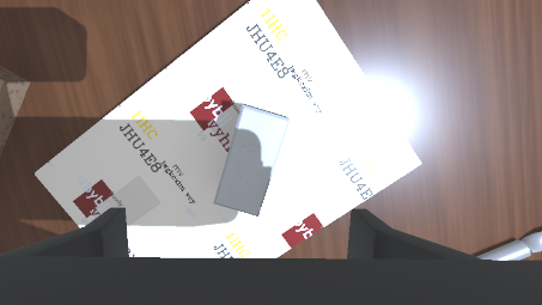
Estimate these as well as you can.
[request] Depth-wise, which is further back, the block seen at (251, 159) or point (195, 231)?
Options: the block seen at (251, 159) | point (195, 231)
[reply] point (195, 231)
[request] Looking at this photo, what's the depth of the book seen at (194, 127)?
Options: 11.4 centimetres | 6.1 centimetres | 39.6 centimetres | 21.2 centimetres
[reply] 21.2 centimetres
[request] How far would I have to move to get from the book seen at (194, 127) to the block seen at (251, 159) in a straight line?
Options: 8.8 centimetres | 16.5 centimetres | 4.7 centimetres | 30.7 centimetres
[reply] 4.7 centimetres
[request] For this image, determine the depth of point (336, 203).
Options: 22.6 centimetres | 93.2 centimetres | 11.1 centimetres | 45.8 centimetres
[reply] 22.6 centimetres
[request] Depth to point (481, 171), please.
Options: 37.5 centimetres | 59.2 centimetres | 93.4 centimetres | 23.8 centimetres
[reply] 23.8 centimetres
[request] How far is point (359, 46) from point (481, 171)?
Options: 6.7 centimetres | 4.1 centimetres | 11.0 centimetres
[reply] 11.0 centimetres
